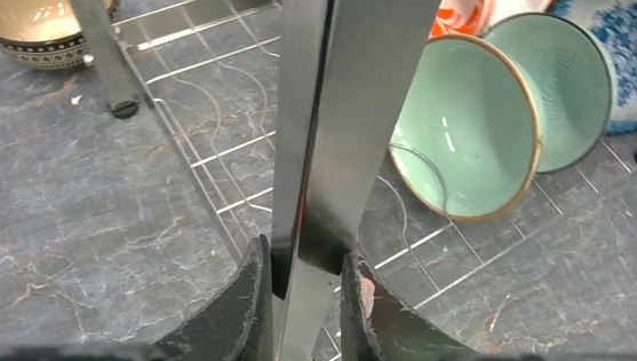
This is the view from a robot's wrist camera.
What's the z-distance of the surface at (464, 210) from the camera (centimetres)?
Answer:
It's about 35.5 cm away.
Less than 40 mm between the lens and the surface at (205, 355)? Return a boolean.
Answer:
False
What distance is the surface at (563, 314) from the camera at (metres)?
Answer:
Maybe 0.360 m.
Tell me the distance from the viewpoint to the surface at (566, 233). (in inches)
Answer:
Looks like 15.6 in.
